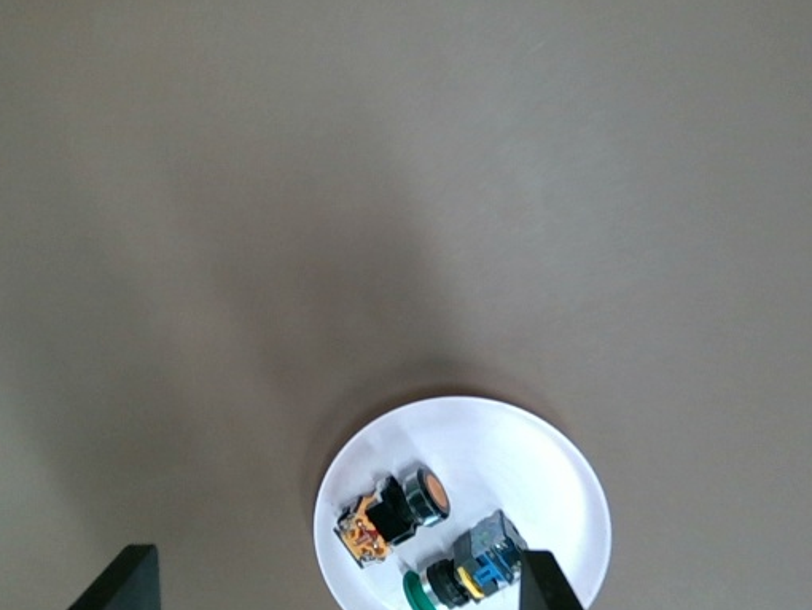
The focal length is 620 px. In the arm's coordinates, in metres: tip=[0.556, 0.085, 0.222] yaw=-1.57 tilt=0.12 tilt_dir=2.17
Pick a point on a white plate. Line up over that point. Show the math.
White plate: at (542, 465)
Going straight down, the gripper lands at: (401, 368)
Gap right in the picture ≈ 0.087 m
Gap up in the picture ≈ -0.060 m
Picture right, in the arm's axes = (cos(yaw), sin(yaw)) = (cos(-1.57), sin(-1.57)) = (0.001, -1.000)
Picture up, in the arm's axes = (-sin(yaw), cos(yaw)) = (1.000, 0.001)
Move = gap right * picture right + gap up * picture up = 0.087 * (0.001, -1.000) + (-0.060) * (1.000, 0.001) = (-0.060, -0.087) m
New position = tip + move = (0.556, 0.085) + (-0.060, -0.087) = (0.496, -0.002) m
Distance to move = sqrt((-0.060)^2 + (-0.087)^2) = 0.106 m
Lined up to begin with (within 0.02 m)? 0.106 >= 0.02, so no
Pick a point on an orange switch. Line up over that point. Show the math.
Orange switch: at (395, 513)
Going straight down, the gripper lands at: (401, 368)
Gap right in the picture ≈ -0.002 m
Gap up in the picture ≈ -0.082 m
Picture right, in the arm's axes = (cos(yaw), sin(yaw)) = (cos(-1.57), sin(-1.57)) = (0.001, -1.000)
Picture up, in the arm's axes = (-sin(yaw), cos(yaw)) = (1.000, 0.001)
Move = gap right * picture right + gap up * picture up = -0.002 * (0.001, -1.000) + (-0.082) * (1.000, 0.001) = (-0.082, 0.002) m
New position = tip + move = (0.556, 0.085) + (-0.082, 0.002) = (0.474, 0.087) m
Distance to move = sqrt((-0.082)^2 + 0.002^2) = 0.082 m
Lined up to begin with (within 0.02 m)? 0.082 >= 0.02, so no
